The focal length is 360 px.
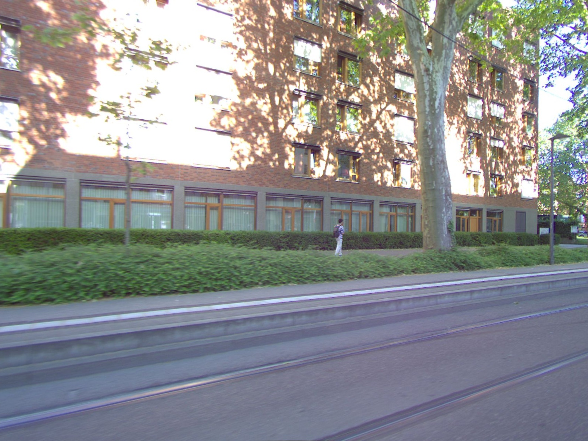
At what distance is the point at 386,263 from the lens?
914cm

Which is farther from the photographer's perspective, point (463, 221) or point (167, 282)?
point (463, 221)

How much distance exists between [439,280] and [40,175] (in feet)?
52.1

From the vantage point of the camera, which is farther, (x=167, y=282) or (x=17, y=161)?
(x=17, y=161)

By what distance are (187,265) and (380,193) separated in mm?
19808

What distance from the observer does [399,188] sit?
25831mm

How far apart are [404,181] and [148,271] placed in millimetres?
23069

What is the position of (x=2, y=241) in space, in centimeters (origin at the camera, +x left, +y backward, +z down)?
(1036, -1297, 73)

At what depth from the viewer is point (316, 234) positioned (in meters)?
19.9

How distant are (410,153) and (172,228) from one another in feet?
58.8

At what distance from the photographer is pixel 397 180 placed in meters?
25.8

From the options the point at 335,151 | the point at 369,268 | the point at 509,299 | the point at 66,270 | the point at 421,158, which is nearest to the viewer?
the point at 66,270

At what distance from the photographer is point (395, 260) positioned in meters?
9.73

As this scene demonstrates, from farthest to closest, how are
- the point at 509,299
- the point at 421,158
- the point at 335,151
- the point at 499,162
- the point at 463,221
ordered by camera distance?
1. the point at 499,162
2. the point at 463,221
3. the point at 335,151
4. the point at 421,158
5. the point at 509,299

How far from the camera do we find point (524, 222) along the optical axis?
34.4 meters

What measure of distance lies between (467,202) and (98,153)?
26845 millimetres

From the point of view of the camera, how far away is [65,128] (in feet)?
51.2

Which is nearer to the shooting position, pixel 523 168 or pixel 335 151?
pixel 335 151

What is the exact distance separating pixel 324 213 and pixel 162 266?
16.5 m

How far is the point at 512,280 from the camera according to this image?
26.0ft

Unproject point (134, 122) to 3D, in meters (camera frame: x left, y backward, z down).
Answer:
(3.01, -6.87, -1.77)

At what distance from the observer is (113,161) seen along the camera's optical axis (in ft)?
54.1

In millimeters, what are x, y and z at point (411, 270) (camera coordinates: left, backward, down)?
(-3229, -9943, 1333)
